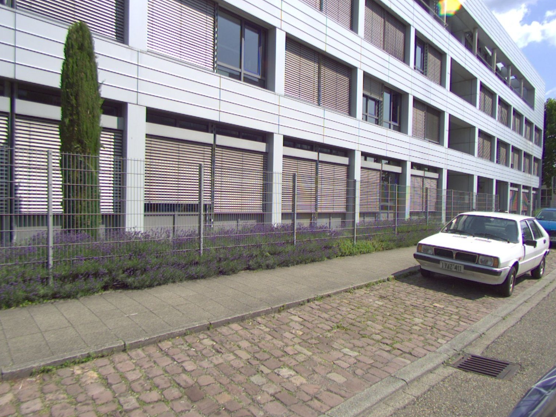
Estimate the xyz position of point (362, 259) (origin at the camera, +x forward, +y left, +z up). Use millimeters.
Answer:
(8783, -1982, -1162)

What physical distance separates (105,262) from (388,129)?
14.5 metres

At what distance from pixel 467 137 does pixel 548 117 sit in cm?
2887

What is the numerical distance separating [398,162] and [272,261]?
13.6m

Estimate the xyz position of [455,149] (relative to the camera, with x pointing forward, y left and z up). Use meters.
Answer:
(23.15, -10.79, 3.45)

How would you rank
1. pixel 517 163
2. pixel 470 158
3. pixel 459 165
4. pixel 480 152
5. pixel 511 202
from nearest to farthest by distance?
pixel 459 165 → pixel 470 158 → pixel 480 152 → pixel 511 202 → pixel 517 163

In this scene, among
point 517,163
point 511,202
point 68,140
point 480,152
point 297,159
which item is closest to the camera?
point 68,140

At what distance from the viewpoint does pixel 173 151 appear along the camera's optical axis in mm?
9164

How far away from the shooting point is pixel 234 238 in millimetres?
7010

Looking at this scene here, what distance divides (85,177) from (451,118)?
26.9 metres

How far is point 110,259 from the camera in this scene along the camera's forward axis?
5181mm

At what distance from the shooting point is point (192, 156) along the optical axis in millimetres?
9587

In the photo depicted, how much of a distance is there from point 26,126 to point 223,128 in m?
5.08

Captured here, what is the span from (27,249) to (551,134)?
56632mm

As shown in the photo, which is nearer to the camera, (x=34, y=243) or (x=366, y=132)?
(x=34, y=243)

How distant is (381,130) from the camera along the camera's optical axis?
16.5 metres

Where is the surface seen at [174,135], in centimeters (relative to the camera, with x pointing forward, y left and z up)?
(912, 266, 179)

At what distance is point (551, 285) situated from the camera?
25.9 ft

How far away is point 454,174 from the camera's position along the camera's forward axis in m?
27.3

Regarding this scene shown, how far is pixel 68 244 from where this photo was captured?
479 cm

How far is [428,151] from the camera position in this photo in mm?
20178

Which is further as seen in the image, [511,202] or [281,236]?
[511,202]

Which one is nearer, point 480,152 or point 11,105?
point 11,105
